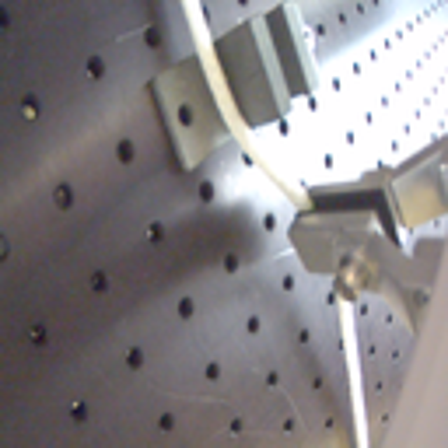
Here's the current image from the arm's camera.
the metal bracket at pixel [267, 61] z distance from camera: 13 centimetres
